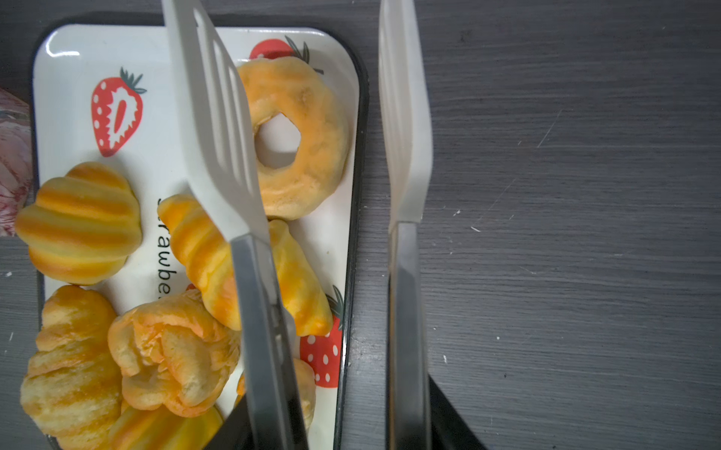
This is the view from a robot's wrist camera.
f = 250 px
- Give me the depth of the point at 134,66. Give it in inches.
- 8 in
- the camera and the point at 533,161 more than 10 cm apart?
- yes
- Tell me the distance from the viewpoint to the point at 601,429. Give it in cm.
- 19 cm
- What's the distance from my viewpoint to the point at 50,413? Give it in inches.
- 7 in
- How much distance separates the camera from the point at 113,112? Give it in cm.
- 21 cm
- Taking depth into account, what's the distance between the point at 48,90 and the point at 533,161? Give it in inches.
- 15 in
